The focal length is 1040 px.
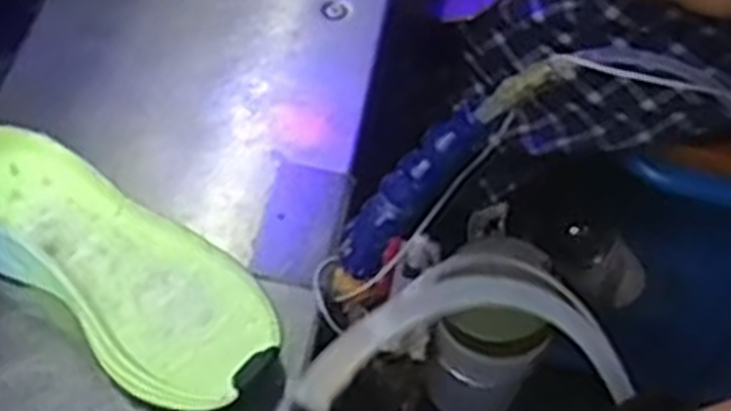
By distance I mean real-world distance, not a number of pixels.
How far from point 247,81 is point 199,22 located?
6.8 cm

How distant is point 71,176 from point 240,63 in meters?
0.163

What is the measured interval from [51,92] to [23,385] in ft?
0.675

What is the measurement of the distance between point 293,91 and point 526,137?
0.394 metres

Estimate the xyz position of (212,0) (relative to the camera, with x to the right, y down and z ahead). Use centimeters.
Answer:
(-11.1, -14.9, 74.6)

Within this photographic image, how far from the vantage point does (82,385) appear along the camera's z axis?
56.0cm

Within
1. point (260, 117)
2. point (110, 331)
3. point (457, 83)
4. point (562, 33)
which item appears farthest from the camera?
point (457, 83)

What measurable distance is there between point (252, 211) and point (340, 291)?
0.076m

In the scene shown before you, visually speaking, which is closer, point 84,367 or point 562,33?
point 84,367

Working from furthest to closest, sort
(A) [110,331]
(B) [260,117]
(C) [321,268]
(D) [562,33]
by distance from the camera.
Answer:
(D) [562,33], (B) [260,117], (C) [321,268], (A) [110,331]

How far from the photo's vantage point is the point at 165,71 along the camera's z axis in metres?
0.697

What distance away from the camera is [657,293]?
121.4 cm

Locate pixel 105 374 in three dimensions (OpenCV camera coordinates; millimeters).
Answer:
(-140, 91, 553)

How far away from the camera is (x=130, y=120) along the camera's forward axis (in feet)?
2.173

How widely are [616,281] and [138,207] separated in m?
0.774

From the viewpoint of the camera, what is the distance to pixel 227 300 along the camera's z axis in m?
0.565

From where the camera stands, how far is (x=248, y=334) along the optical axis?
54.0 centimetres

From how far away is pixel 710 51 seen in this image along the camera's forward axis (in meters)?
0.845

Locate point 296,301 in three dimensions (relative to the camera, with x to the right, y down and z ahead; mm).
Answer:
(-40, 55, 595)

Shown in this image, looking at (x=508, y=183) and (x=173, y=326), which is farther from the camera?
(x=508, y=183)

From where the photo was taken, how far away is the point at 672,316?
118.8 cm

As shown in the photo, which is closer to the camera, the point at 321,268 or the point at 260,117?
the point at 321,268

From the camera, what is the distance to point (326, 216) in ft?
2.063
